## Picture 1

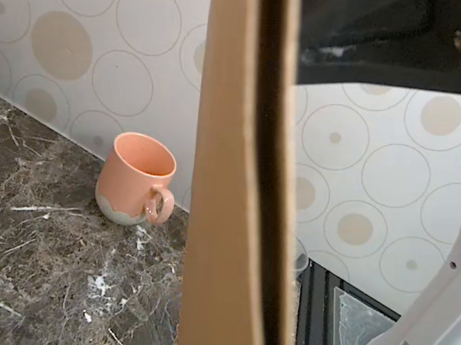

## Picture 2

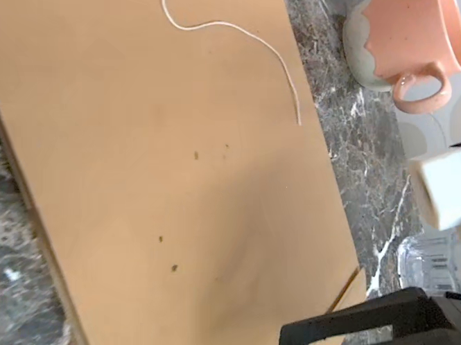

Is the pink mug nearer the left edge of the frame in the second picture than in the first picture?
No.
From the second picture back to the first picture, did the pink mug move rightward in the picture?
No.
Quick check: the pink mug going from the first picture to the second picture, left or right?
Right.
